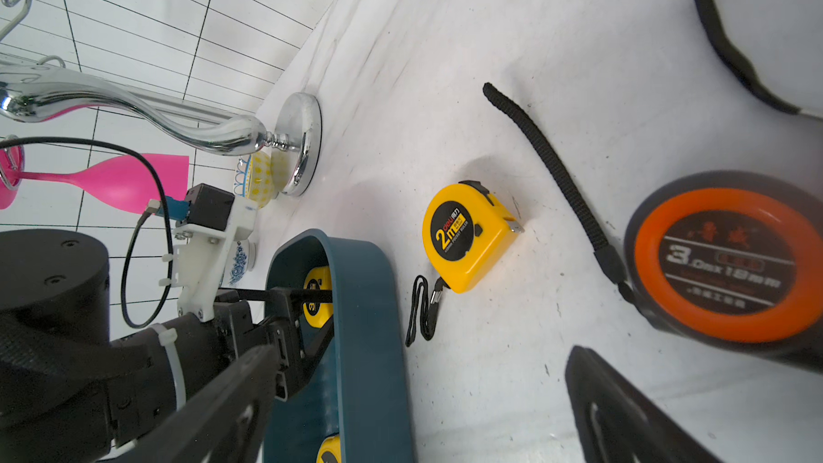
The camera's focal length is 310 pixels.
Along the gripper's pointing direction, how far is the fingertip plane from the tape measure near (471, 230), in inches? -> around 4 in
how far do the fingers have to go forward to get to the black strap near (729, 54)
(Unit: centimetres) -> around 7 cm
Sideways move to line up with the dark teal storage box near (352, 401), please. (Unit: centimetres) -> left by 5 cm
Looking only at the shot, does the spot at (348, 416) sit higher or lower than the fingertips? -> lower
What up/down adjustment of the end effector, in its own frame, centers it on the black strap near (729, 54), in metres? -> up by 0.08 m
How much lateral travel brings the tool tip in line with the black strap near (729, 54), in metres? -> right by 0.12 m
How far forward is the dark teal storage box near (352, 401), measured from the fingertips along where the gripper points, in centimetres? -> around 6 cm
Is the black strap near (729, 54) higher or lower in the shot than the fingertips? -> higher
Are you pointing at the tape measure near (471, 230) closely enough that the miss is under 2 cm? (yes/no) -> no
